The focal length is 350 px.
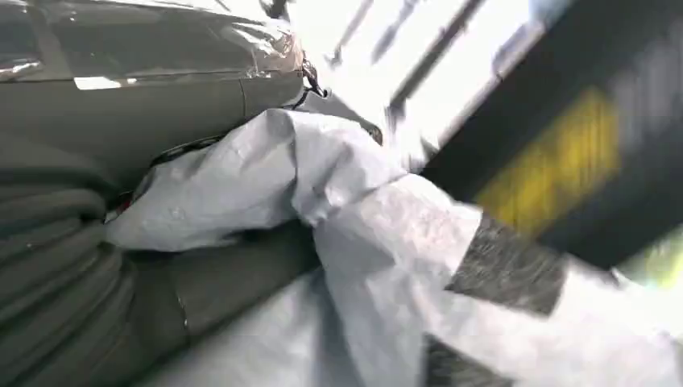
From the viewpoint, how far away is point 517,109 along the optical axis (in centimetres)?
18.8

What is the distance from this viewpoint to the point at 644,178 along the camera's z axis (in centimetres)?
17.0

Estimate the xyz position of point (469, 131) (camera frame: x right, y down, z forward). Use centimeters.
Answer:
(7.2, -3.7, 20.2)

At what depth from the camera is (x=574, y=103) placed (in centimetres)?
17.5

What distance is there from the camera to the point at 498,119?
193 mm

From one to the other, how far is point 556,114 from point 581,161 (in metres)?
0.03

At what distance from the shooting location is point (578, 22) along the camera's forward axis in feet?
0.55

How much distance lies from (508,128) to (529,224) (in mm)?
57

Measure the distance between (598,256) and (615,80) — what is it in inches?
3.66

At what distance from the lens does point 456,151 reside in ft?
0.69

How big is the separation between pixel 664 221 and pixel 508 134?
0.09 meters

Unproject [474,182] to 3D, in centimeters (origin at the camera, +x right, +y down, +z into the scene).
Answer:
(7.7, -0.7, 20.8)

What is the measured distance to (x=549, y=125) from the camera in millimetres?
183

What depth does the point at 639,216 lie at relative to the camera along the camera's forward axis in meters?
0.17

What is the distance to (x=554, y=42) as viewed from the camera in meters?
0.17

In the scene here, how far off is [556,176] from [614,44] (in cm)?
6.8

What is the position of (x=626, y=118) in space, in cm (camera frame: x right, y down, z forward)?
(13.7, -3.7, 16.7)

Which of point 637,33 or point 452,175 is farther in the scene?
point 452,175

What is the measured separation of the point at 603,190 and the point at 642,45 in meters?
0.07
